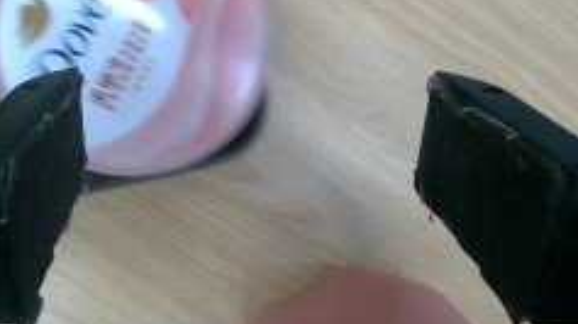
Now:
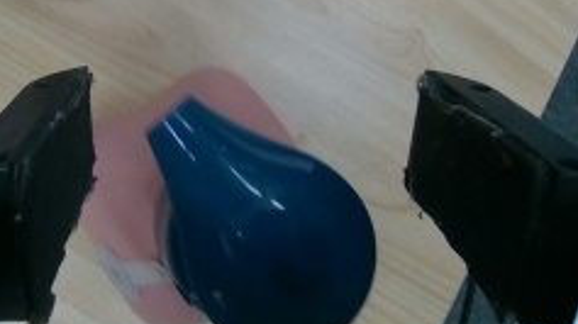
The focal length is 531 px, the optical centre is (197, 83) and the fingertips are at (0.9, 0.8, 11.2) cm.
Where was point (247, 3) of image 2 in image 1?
[393, 180]
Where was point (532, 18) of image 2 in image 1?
out of view
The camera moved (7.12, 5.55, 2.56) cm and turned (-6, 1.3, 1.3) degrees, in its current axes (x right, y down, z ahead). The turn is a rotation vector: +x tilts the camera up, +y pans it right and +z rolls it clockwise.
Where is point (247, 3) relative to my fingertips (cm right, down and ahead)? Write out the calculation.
In image 1: (393, 180)
Lens distortion: small
Without the rotation = (393, 180) rotated by (6, -1.3, -1.3) degrees = (378, 119)
Parallax in x = 378 - 247 = 131 px
Pixels from centre = 378 - 197 = 181 px
Depth = (focal length * move right - pixels from centre * move ahead) / parallax = (531 * 7.12 - 181 * 2.56) / 131 = (3780.72 - 463.36) / 131 = 3317.36 / 131 = 25.3 cm
Right of the camera = (x - centre x) * depth / focal length = (247 - 197) * 25.3 / 531 = 2.4 cm
Down from the camera = (y - centre y) * depth / focal length = (3 - 83) * 25.3 / 531 = -3.8 cm
Offset = (right, down, depth) - fingertips = (2.4, -3.8, 25.3) - (0.9, 0.8, 11.2) = (1.5, -4.6, 14.1) cm
If I closed now, would that point be between the fingertips? no
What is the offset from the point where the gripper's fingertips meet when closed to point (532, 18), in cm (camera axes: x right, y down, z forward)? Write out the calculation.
In image 1: out of view, so can't triangulate
Depth by eye ≈ 28.2 cm
Right of the camera ≈ 18.0 cm
Down from the camera ≈ -3.5 cm
Offset = (right, down, depth) - fingertips = (18.0, -3.5, 28.2) - (0.9, 0.8, 11.2) = (17.1, -4.3, 17.0) cm
If I closed now, would that point be between the fingertips? no
